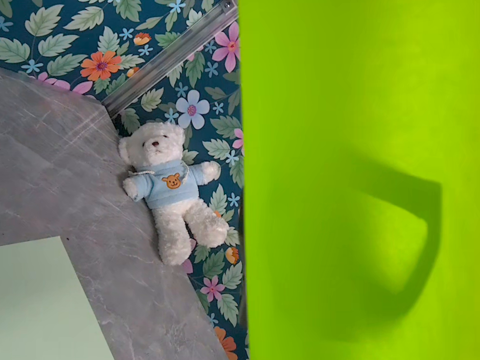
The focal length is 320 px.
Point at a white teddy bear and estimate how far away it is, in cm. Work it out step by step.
Location: (163, 182)
Edges: (143, 124), (209, 247)
Span in the image = sqrt((209 - 143)**2 + (247 - 124)**2) = 140 px
Physical span ~ 30.3 cm
Distance from the camera = focal length * physical span / span in the image = 320 * 30.3 / 140 = 69.3 cm
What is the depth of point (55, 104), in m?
0.629
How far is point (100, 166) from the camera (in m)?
0.663
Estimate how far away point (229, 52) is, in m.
0.760
